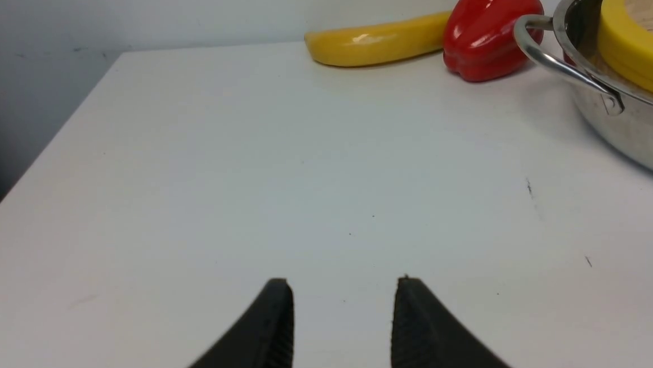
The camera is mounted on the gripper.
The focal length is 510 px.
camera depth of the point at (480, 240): 303 millimeters
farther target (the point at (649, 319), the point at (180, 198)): The point at (180, 198)
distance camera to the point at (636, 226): 301 millimeters
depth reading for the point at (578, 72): 317 millimeters
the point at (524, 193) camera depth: 331 millimeters
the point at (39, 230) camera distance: 344 millimeters
